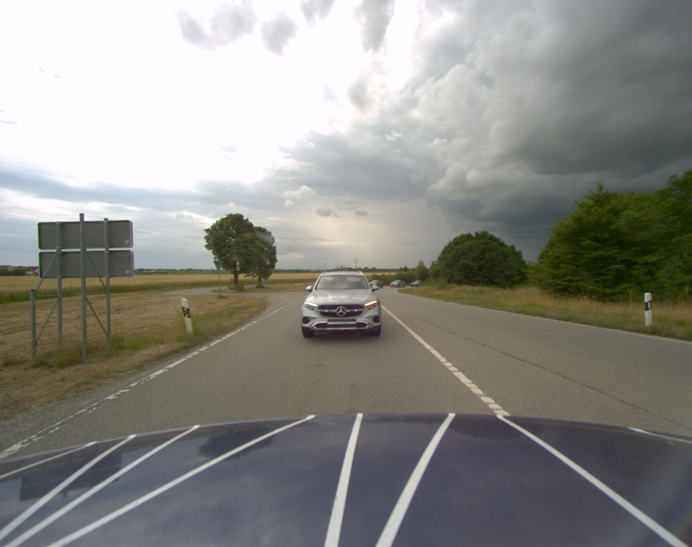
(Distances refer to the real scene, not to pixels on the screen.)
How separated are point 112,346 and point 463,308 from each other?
13340mm

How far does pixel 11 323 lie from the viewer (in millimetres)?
10878

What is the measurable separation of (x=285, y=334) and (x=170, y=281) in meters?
36.4

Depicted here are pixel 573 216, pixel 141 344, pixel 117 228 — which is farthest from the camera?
pixel 573 216

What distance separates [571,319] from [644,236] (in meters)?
8.69

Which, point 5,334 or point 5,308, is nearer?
point 5,334

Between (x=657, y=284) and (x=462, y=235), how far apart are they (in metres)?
31.7

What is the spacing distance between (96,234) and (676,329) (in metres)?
15.3

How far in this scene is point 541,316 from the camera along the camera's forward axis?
9948 mm

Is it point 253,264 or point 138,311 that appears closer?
point 138,311

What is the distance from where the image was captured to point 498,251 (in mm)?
31691

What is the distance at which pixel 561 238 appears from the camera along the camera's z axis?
15.9 m

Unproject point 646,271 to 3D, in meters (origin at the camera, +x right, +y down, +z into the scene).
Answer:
(14.42, -0.08, 12.26)

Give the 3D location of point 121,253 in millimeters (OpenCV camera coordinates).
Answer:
(-4802, -407, 6126)

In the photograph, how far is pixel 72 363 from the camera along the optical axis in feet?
19.1

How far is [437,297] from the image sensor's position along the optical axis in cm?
2221

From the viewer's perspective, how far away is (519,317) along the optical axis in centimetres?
1056

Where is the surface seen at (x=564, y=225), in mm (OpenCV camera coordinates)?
(12858, -2777, 15329)

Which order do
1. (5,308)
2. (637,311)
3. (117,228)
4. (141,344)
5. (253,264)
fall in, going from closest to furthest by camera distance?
(117,228) → (141,344) → (637,311) → (5,308) → (253,264)

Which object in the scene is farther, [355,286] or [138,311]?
[138,311]

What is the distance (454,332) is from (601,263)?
1303cm

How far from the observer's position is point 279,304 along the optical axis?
16.4 m

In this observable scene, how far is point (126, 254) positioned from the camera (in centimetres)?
614
